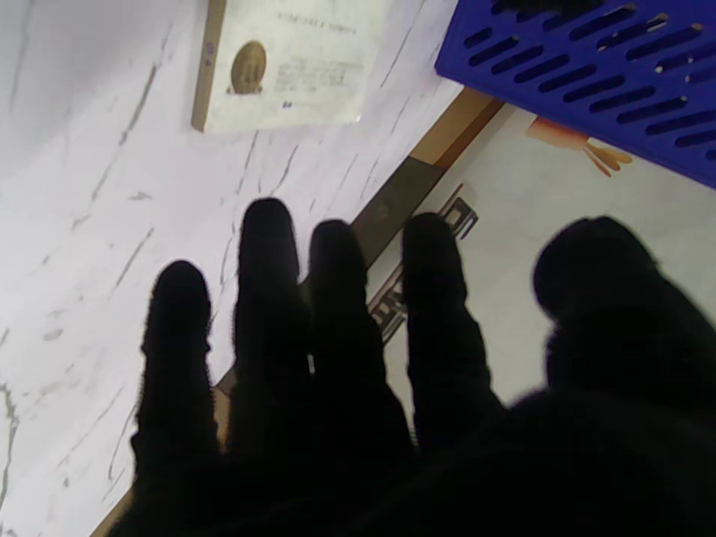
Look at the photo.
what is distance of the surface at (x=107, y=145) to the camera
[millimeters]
The depth is 166 mm.
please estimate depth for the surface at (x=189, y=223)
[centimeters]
Estimated at 25.1 cm.
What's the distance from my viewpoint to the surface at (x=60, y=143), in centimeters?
I'd estimate 14.6 cm.
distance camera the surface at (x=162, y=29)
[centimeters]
Roughly 16.4 cm from the viewpoint.
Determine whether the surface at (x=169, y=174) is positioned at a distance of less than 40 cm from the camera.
Yep.
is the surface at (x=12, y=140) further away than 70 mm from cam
Yep.
